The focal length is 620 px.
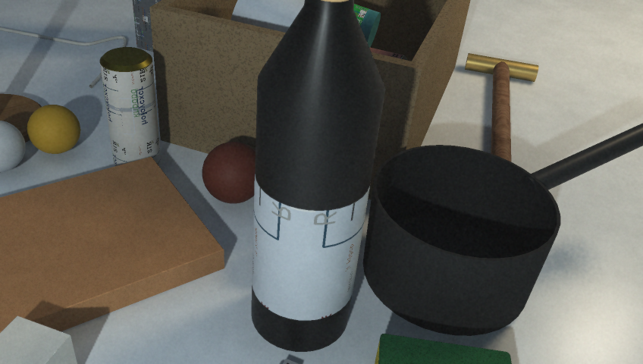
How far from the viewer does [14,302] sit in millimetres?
514

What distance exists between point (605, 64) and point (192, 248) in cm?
82.4

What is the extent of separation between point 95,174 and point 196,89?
14.4 centimetres

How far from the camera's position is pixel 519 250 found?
63.4 centimetres

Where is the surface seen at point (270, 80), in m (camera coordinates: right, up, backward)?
(-0.033, 0.066, -0.405)

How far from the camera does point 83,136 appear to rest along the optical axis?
0.762m

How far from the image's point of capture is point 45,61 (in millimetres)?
908

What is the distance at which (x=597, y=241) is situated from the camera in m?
0.683

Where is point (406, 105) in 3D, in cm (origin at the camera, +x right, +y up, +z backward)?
(8.6, 7.8, -62.8)

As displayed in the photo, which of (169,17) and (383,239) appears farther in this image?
(169,17)

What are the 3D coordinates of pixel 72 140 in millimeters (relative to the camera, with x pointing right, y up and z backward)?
(-284, 47, -711)

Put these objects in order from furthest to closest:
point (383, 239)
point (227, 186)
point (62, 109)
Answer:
point (62, 109) → point (227, 186) → point (383, 239)

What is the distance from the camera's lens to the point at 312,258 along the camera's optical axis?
465 mm

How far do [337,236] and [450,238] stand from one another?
0.779ft

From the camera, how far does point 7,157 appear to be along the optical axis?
0.665 metres

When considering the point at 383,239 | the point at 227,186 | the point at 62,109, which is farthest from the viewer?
the point at 62,109

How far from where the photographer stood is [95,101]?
0.830m

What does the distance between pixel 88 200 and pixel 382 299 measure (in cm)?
30.8

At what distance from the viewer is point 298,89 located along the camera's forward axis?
39.2cm

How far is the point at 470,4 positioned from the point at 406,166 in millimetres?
742

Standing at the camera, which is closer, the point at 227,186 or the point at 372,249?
the point at 372,249

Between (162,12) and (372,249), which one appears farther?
(162,12)

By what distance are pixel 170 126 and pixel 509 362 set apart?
47.0 centimetres
